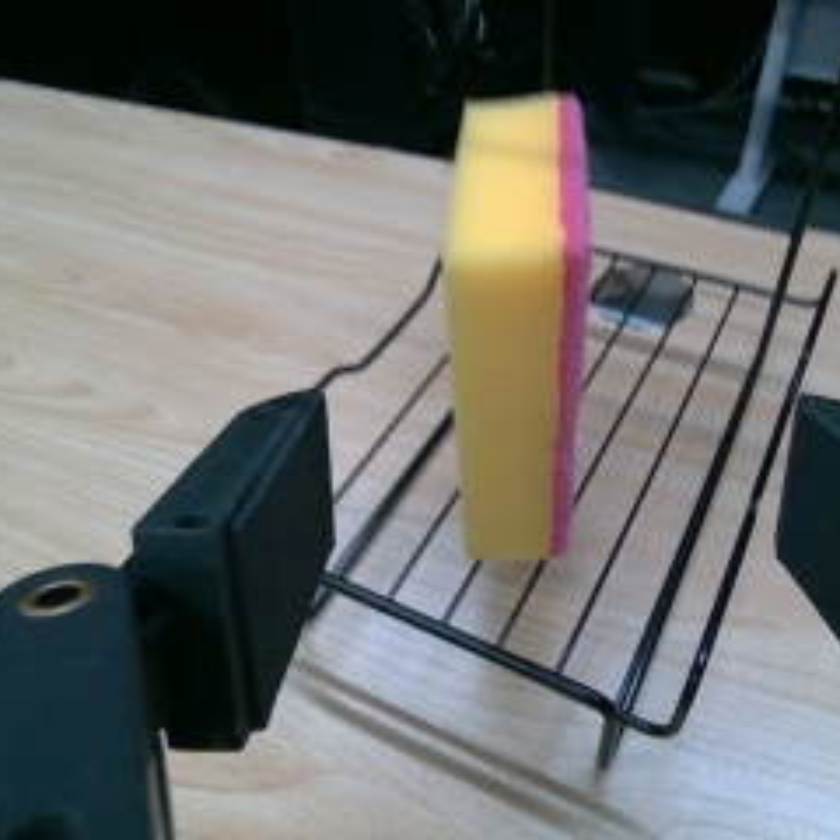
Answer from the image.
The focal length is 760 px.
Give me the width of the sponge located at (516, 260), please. Best guess: 28 millimeters.
